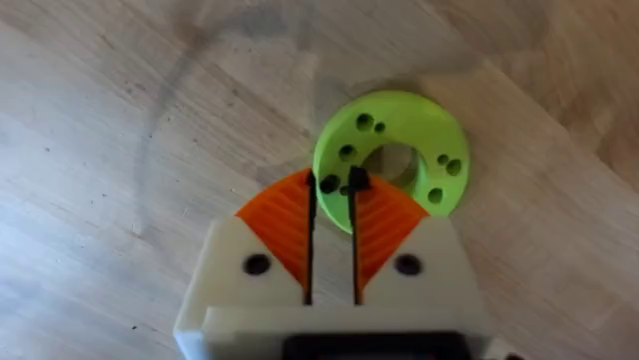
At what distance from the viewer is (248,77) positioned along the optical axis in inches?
8.03

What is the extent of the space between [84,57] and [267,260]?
15.4 centimetres

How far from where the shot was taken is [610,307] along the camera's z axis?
0.27 m

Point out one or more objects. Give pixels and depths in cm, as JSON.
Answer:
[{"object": "lime-green disc", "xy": [439, 131], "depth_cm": 20.1}]

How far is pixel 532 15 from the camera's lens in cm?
20.3

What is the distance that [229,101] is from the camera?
0.21m

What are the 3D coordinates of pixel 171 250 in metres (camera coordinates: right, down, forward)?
(-0.097, 0.048, 0.233)

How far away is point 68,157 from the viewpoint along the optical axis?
0.694ft

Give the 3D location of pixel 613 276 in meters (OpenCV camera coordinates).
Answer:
(0.207, 0.072, 0.260)

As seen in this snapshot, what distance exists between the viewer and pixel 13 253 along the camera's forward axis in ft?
0.75

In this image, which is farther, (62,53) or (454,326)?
(62,53)

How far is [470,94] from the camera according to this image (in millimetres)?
214

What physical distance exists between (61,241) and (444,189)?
0.24 meters

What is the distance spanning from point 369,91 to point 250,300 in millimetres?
137

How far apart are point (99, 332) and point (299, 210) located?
186 millimetres

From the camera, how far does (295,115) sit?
0.21m

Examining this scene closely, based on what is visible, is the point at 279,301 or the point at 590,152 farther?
the point at 590,152

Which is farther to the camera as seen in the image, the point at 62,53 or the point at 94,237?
the point at 94,237
